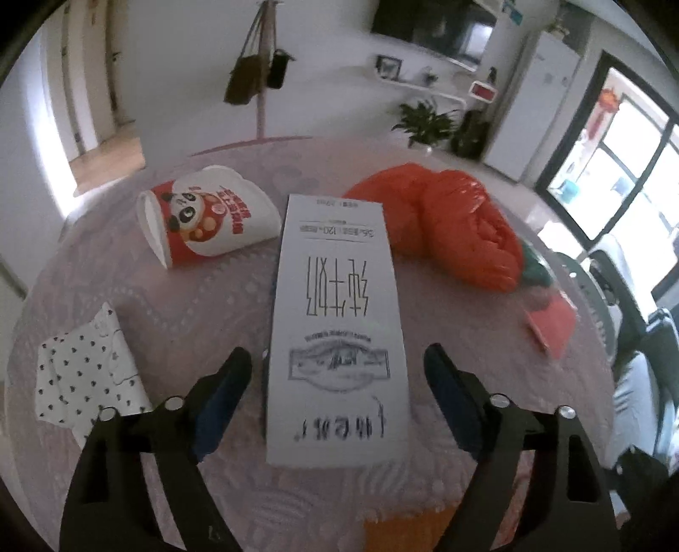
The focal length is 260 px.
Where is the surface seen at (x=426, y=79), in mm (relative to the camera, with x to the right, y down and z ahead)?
(659, -1526, 1459)

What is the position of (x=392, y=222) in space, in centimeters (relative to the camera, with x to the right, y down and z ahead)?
(3.5, -3.8, 16.7)

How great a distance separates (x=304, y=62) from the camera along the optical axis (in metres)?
1.101

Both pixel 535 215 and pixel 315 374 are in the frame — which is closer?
pixel 315 374

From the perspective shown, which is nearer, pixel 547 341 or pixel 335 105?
pixel 547 341

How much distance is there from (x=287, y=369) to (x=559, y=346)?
212 millimetres

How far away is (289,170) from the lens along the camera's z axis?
216 millimetres

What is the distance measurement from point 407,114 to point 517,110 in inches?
48.27

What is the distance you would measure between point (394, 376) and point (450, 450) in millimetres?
67

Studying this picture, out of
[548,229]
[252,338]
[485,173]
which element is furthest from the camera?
[485,173]

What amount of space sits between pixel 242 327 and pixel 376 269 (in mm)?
77

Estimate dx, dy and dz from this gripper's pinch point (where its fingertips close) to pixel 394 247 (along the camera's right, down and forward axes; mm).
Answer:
(36, -57, 37)

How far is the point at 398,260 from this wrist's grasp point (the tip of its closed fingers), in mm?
79

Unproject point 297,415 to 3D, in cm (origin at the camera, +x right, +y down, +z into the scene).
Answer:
(-1.5, 5.0, 8.7)

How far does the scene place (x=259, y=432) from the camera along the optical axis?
0.106m

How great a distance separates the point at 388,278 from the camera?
12.2 cm

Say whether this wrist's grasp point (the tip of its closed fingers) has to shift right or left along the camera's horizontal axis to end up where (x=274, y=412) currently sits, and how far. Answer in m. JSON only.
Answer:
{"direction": "left", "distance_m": 0.024}

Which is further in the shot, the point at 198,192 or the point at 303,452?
the point at 198,192

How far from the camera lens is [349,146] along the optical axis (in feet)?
0.840

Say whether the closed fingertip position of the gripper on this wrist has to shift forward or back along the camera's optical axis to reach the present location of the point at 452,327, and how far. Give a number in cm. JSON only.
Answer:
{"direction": "forward", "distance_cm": 2.5}

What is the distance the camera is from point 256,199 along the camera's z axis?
0.160 m

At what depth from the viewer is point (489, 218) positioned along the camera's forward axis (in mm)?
167

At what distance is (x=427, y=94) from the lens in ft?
5.142

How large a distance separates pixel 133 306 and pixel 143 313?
0.034ft

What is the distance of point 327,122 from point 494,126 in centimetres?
172.4

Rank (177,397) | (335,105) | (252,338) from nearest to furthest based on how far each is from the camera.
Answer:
(177,397) → (252,338) → (335,105)

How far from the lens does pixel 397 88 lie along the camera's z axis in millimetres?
1462
